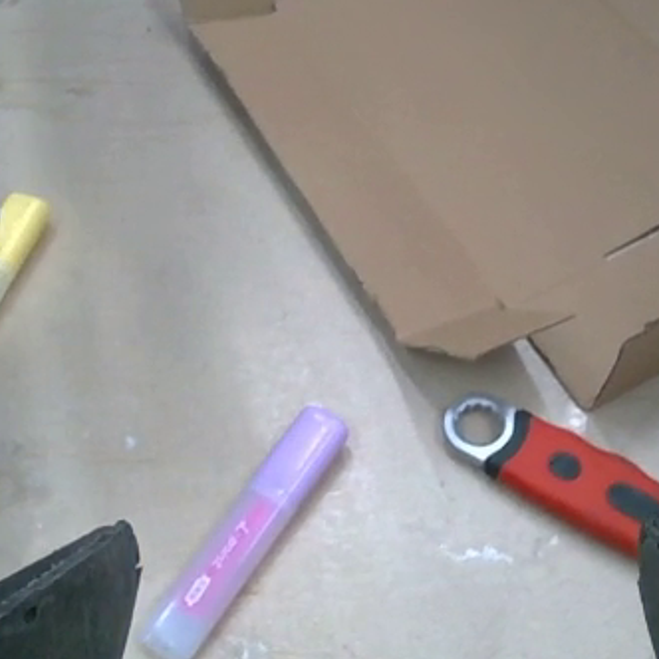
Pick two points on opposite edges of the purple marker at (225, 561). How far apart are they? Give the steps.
Actual size ≈ 11.8 cm
Edges: (157, 656), (332, 413)
Apparent size = sqrt((332 - 157)^2 + (656 - 413)^2) = 299 px
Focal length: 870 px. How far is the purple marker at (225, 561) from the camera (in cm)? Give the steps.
Distance from the camera = focal length * actual size / apparent size = 870 * 11.8 / 299 = 34.3 cm
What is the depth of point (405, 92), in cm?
49.0
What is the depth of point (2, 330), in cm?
41.4
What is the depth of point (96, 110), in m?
0.49
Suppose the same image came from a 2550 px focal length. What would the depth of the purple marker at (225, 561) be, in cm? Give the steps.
Distance from the camera = focal length * actual size / apparent size = 2550 * 11.8 / 299 = 100.6 cm
